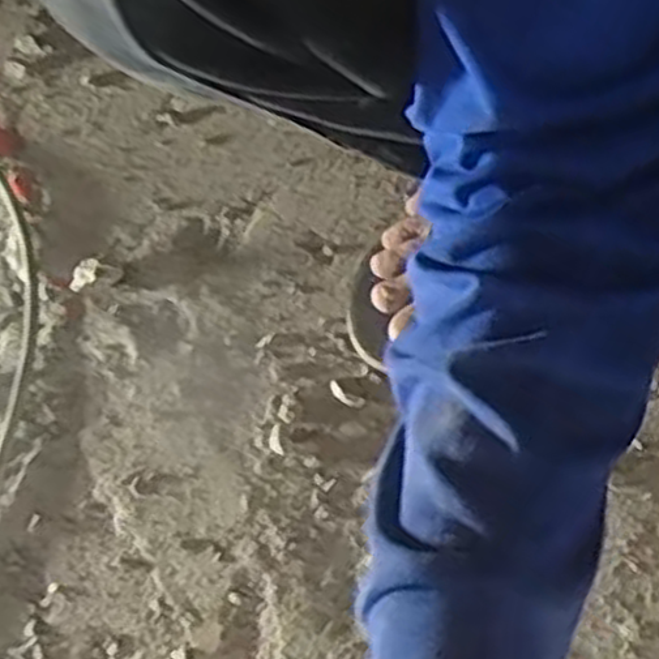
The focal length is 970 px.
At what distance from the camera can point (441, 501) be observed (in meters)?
0.261

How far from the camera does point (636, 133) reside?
0.315 m

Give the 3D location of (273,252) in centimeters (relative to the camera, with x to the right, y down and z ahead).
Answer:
(-3.7, -5.2, 66.4)

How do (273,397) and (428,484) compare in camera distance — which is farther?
(273,397)

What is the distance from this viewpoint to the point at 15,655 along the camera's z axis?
0.572 metres

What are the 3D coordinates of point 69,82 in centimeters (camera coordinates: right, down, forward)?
(-19.3, -18.4, 75.4)

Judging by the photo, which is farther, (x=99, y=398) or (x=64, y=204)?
(x=64, y=204)

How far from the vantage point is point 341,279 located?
2.133ft

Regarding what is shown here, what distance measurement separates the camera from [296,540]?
22.61 inches

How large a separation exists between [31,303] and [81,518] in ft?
0.522

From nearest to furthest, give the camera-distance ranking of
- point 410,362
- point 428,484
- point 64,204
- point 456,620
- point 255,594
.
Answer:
point 456,620 < point 428,484 < point 410,362 < point 255,594 < point 64,204

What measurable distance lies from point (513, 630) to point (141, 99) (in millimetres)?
585

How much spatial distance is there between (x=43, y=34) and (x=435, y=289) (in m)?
0.578

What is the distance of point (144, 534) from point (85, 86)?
0.350 meters

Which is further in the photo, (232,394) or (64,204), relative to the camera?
(64,204)

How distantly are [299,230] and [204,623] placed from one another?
26.8 centimetres

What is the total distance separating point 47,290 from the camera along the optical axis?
2.233 ft

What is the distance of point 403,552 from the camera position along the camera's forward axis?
252 millimetres

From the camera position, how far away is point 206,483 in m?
0.598

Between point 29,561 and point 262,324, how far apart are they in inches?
7.93

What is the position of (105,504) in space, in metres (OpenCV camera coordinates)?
(-0.135, 0.107, 0.603)

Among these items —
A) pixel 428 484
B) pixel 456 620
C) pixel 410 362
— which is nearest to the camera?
pixel 456 620

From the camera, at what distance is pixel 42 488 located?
0.617 meters
